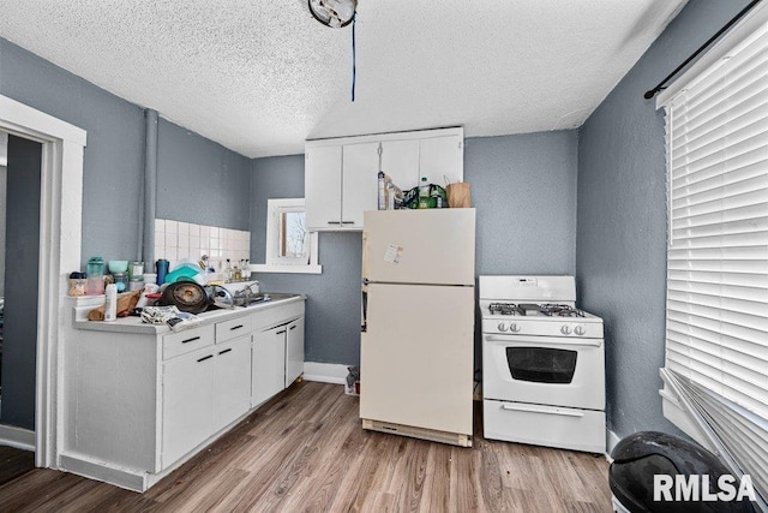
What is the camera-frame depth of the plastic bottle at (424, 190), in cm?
240.4
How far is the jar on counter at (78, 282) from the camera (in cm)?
182.3
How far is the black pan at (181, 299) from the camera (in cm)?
209.8
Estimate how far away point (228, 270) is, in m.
3.105
